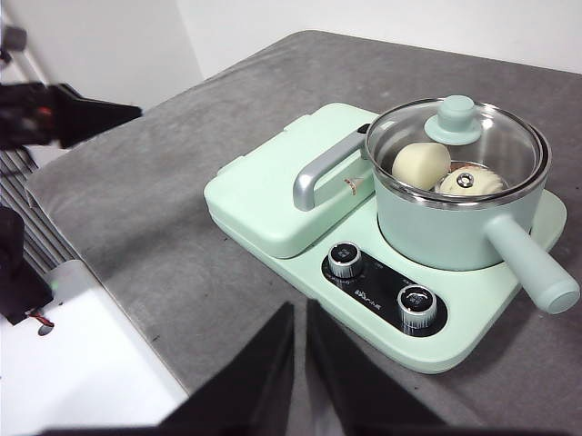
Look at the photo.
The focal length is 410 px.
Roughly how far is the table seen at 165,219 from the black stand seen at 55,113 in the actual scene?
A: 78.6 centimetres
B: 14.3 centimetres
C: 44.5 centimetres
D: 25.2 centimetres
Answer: D
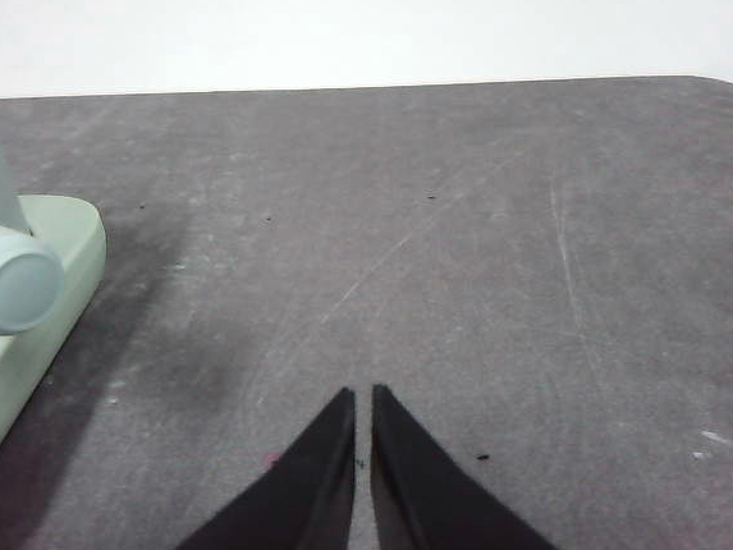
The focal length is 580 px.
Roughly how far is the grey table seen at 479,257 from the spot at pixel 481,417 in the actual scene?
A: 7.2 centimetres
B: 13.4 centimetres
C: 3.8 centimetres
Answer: B
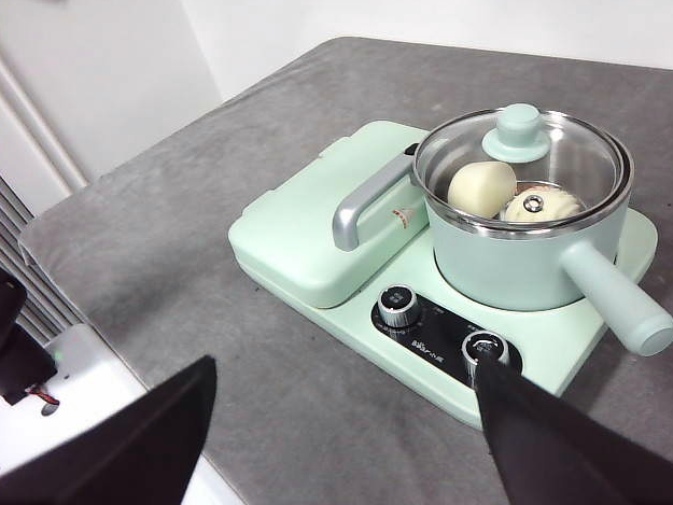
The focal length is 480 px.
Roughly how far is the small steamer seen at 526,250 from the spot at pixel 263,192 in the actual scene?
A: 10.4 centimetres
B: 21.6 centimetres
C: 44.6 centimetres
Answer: C
